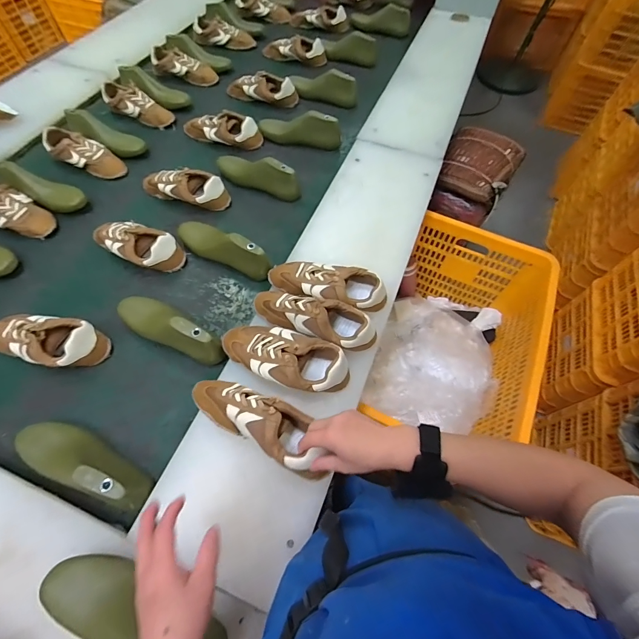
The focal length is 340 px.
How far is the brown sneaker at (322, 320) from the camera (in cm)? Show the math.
Edges: (256, 295), (376, 337)
Physical size parallel to the image plane ≈ 23.0 cm
Size in pixels = √((376 − 256)² + (337 − 295)²) = 127 px
Distance from the camera = focal length × physical size ÷ size in pixels = 340 × 23.0 ÷ 127 = 61.6 cm
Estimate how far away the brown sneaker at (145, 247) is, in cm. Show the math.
Edges: (93, 232), (186, 260)
Physical size parallel to the image plane ≈ 21.8 cm
Size in pixels = √((186 − 93)² + (260 − 232)²) = 97 px
Distance from the camera = focal length × physical size ÷ size in pixels = 340 × 21.8 ÷ 97 = 76.4 cm
